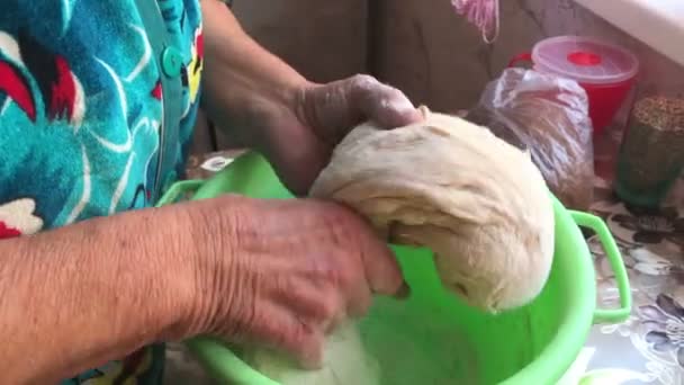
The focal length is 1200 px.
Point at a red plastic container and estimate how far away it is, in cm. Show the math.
Pixel: (588, 71)
Endpoints: (537, 43), (628, 93)
Apparent span = √((628 - 537)² + (93 - 43)²) = 104 px
Actual span ≈ 12.9 cm
Depth = focal length × actual span / apparent span = 1200 × 12.9 / 104 = 148.8 cm
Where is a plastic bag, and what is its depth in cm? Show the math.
Pixel: (545, 128)
Endpoints: (502, 73), (593, 195)
Apparent span = √((593 - 502)² + (195 - 73)²) = 152 px
Actual span ≈ 17.7 cm
Depth = focal length × actual span / apparent span = 1200 × 17.7 / 152 = 139.7 cm
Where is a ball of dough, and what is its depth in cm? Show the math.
Pixel: (450, 204)
Endpoints: (344, 139), (549, 262)
Apparent span = √((549 - 344)² + (262 - 139)²) = 239 px
Actual span ≈ 20.0 cm
Depth = focal length × actual span / apparent span = 1200 × 20.0 / 239 = 100.4 cm
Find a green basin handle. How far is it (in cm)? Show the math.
Pixel: (614, 266)
Endpoints: (594, 215), (622, 321)
Apparent span = √((622 - 594)² + (321 - 215)²) = 110 px
Actual span ≈ 10.2 cm
Depth = focal length × actual span / apparent span = 1200 × 10.2 / 110 = 111.3 cm
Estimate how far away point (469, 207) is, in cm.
98.1
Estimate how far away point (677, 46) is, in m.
1.365
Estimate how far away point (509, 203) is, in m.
0.990
